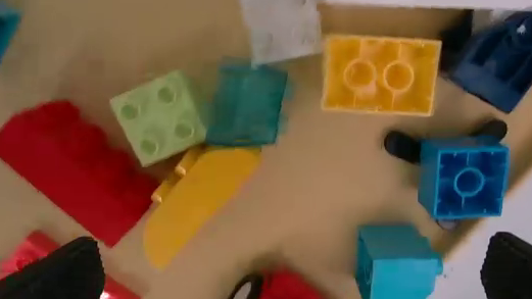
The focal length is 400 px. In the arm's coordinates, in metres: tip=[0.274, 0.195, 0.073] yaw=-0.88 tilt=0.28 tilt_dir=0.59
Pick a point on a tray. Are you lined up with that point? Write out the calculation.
Tray: pixel (315, 182)
Going straight down, the gripper lands at: (287, 145)
Gap right in the image ≈ 0.014 m
Gap up in the image ≈ -0.019 m
Image right, in the arm's axes = (cos(yaw), sin(yaw)) = (cos(-0.88), sin(-0.88)) = (0.637, -0.771)
Image up, in the arm's axes = (-sin(yaw), cos(yaw)) = (0.771, 0.637)
Move = gap right · image right + gap up · image up = 0.014 · (0.637, -0.771) + (-0.019) · (0.771, 0.637) = (-0.006, -0.023) m
New position = tip + move = (0.274, 0.195) + (-0.006, -0.023) = (0.268, 0.172) m
Distance to move = √((-0.006)² + (-0.023)²) = 0.024 m
Lined up (within 0.02 m)? 0.024 ≥ 0.02, so no
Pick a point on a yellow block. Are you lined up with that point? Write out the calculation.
Yellow block: pixel (381, 76)
Going straight down, the gripper lands at: (287, 145)
Gap right in the image ≈ 0.039 m
Gap up in the image ≈ 0.036 m
Image right, in the arm's axes = (cos(yaw), sin(yaw)) = (cos(-0.88), sin(-0.88)) = (0.637, -0.771)
Image up, in the arm's axes = (-sin(yaw), cos(yaw)) = (0.771, 0.637)
Move = gap right · image right + gap up · image up = 0.039 · (0.637, -0.771) + 0.036 · (0.771, 0.637) = (0.053, -0.007) m
New position = tip + move = (0.274, 0.195) + (0.053, -0.007) = (0.327, 0.188) m
Distance to move = √(0.053² + (-0.007)²) = 0.053 m
Lined up (within 0.02 m)? 0.053 ≥ 0.02, so no
